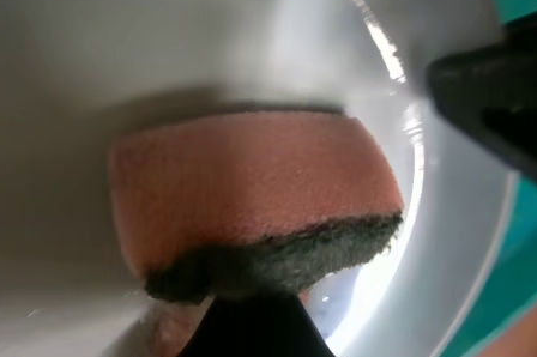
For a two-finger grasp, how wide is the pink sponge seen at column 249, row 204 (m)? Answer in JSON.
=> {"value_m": 0.035}
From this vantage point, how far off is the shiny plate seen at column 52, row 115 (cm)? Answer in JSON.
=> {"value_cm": 6.7}
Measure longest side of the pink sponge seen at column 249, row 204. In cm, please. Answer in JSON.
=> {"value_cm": 5.6}
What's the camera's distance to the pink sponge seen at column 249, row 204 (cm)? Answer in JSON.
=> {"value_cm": 7.0}
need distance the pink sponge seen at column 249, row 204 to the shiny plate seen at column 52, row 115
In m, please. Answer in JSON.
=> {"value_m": 0.038}
